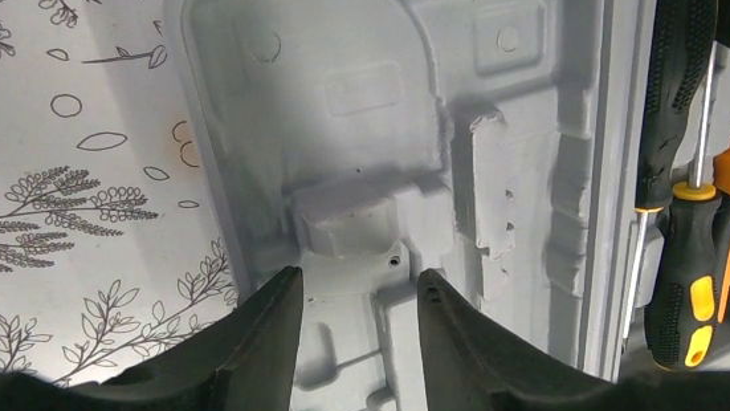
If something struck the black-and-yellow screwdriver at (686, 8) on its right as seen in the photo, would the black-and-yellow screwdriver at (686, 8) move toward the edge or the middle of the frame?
The middle.
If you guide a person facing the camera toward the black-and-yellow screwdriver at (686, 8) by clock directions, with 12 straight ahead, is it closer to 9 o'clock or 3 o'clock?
9 o'clock.
